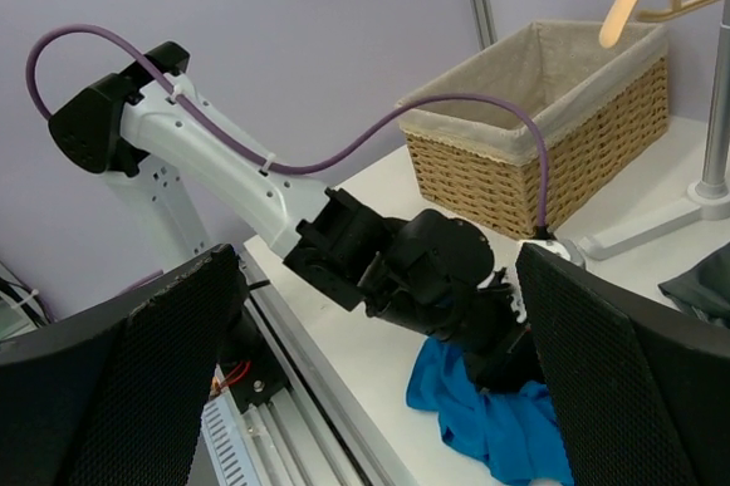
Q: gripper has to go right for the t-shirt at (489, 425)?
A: Yes
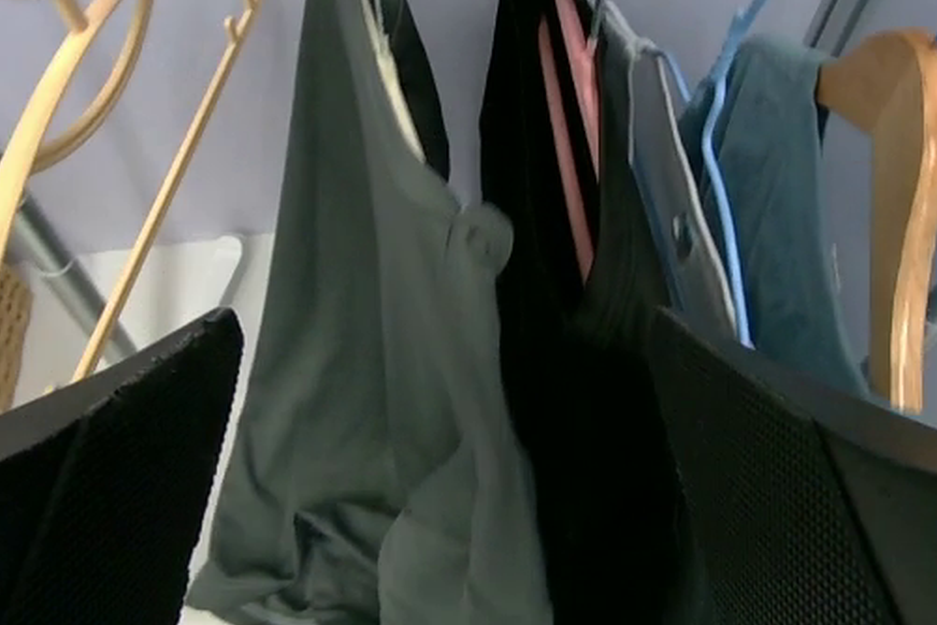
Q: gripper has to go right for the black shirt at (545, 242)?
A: Yes
